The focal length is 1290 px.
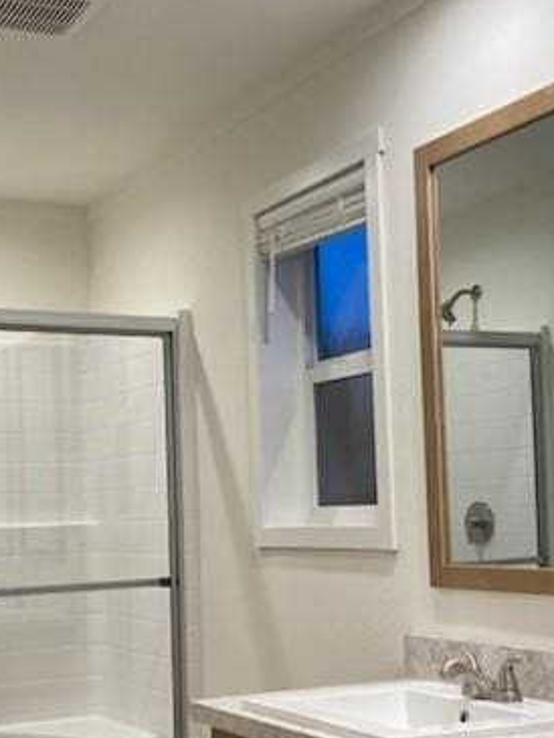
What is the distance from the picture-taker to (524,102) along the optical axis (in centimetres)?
279

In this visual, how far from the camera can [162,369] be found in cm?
431

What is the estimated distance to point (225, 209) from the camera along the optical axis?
13.3 feet

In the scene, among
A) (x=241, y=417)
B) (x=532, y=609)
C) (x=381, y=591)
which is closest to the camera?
(x=532, y=609)

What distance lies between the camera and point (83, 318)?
4.18 meters

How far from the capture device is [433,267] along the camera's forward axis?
3.04m

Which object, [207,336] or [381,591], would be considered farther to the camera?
[207,336]

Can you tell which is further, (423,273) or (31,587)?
(31,587)

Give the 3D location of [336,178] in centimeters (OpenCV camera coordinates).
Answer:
(16, -50, 346)

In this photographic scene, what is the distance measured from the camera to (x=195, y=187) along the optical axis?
427cm

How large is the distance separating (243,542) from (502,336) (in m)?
1.37

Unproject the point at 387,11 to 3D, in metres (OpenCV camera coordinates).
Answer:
(0.27, -0.89, 3.27)

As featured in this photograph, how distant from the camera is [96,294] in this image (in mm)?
5134

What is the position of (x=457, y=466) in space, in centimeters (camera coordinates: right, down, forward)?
(41, 22, 295)

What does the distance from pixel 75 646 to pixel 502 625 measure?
70.0 inches

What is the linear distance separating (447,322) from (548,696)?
2.89ft

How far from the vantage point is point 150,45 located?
3.49 metres

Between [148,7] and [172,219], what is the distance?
126cm

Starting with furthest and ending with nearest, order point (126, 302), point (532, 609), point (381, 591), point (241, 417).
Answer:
1. point (126, 302)
2. point (241, 417)
3. point (381, 591)
4. point (532, 609)

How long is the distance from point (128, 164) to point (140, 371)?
0.80 metres

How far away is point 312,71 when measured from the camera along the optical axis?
11.8 ft

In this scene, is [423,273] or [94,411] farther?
[94,411]

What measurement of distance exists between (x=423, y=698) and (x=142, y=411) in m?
1.78
